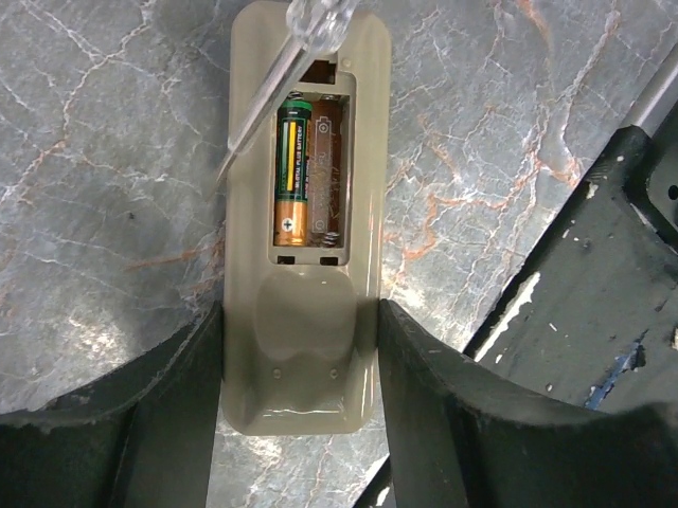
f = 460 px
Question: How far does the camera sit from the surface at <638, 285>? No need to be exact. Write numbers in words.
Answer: two hundred six millimetres

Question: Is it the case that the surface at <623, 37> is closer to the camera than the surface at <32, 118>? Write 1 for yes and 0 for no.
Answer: 0

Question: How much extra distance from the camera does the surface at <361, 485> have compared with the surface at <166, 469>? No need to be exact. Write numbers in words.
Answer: ninety-one millimetres

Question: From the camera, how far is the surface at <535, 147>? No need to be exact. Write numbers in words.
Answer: one hundred eighty-six millimetres

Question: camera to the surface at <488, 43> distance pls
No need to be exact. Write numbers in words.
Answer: one hundred seventy-six millimetres

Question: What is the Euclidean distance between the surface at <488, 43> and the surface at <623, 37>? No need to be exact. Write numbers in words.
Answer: sixty-five millimetres

